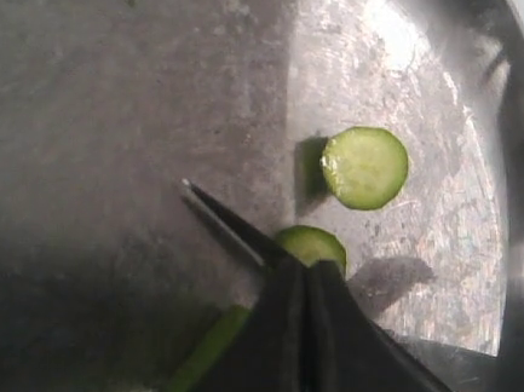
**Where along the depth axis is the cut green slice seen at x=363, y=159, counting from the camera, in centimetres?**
16.0 cm.

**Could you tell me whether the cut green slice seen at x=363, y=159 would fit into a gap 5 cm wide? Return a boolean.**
True

